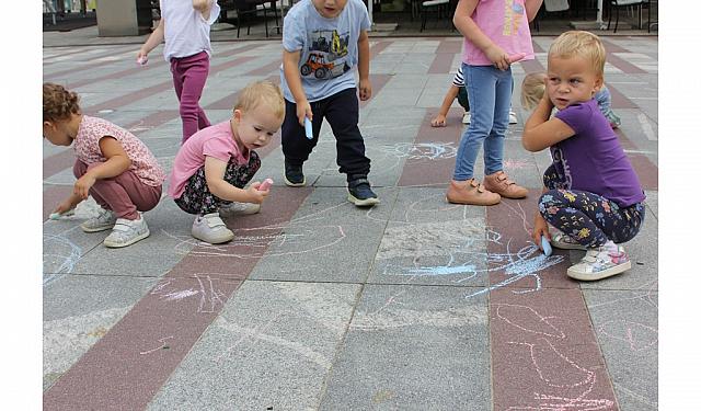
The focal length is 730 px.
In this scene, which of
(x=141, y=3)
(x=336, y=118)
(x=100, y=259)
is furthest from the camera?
(x=141, y=3)

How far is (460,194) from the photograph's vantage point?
4234mm

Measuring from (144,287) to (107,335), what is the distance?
1.51 feet

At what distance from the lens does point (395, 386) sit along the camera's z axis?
7.85 ft

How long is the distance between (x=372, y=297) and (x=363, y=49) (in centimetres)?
190

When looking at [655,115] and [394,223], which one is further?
[655,115]

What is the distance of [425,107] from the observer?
24.3 ft

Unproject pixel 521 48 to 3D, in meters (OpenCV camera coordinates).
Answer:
(0.96, -0.87, 4.05)

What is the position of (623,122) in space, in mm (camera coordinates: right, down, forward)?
(2379, -725, 6312)

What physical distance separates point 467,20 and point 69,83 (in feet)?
25.7

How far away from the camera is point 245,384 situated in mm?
2447

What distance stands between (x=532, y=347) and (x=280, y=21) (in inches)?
697

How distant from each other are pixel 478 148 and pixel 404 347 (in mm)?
1831

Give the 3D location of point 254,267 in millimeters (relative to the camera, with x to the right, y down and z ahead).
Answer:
(-455, 296, 3441)

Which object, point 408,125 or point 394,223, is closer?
point 394,223

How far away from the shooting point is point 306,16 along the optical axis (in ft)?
13.3

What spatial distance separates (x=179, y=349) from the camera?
8.86 ft

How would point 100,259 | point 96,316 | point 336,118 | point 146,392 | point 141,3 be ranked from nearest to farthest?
point 146,392, point 96,316, point 100,259, point 336,118, point 141,3

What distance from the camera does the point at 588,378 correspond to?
2385 millimetres

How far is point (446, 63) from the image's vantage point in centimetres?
1123

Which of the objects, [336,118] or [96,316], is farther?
[336,118]

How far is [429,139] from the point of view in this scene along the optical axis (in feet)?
19.7

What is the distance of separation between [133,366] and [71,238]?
1580mm
